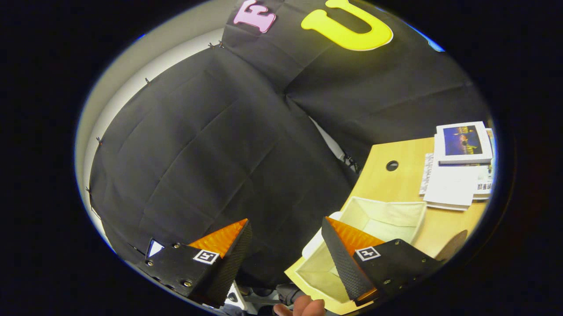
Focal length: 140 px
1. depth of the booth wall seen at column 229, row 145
70.5 centimeters.
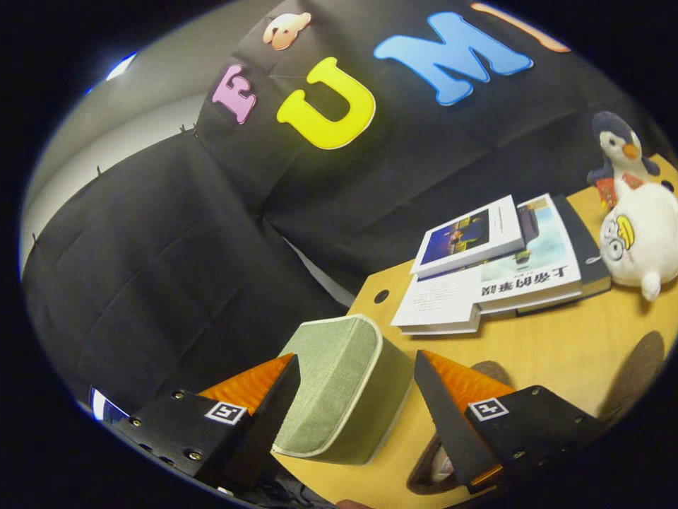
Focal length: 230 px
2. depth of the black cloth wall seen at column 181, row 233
85.8 centimeters.
